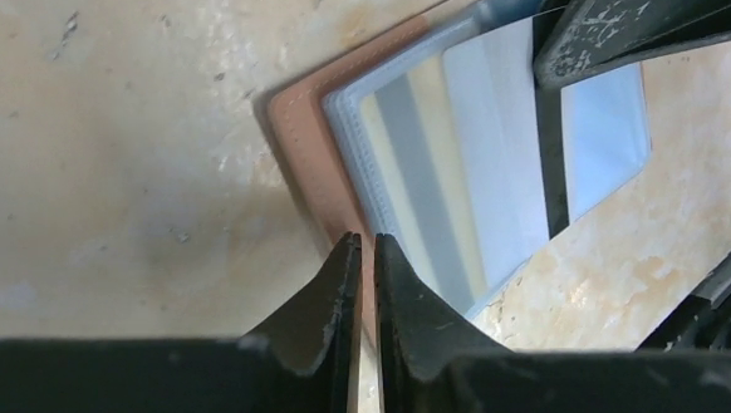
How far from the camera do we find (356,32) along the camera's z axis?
0.150m

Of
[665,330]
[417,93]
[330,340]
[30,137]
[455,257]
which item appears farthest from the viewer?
[665,330]

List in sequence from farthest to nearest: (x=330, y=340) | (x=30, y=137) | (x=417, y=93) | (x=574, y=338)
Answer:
(x=574, y=338)
(x=417, y=93)
(x=30, y=137)
(x=330, y=340)

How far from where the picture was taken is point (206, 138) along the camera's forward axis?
0.438 feet

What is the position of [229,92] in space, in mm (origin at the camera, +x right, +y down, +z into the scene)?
(-34, -28, 134)

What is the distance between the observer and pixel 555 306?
23.9 centimetres

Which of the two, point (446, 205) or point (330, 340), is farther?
point (446, 205)

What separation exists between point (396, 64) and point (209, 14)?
5.1 cm

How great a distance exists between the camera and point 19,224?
0.115 m

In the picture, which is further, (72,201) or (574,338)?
(574,338)

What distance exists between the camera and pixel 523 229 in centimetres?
19.3

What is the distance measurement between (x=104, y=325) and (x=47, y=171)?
0.039 metres

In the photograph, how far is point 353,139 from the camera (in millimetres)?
147

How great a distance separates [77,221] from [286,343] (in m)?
0.071

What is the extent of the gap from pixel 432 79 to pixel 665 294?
0.722ft

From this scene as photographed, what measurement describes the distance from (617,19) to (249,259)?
0.129 metres

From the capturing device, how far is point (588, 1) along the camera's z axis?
6.08 inches

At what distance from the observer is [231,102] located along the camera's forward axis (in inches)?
5.30

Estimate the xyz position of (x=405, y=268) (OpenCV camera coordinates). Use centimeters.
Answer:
(0.8, 1.3, 11.6)

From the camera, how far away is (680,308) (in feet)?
1.064

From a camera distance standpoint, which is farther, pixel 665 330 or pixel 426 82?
pixel 665 330

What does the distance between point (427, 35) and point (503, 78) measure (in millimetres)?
31

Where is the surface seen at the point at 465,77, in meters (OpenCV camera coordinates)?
(0.030, -0.039, 0.162)
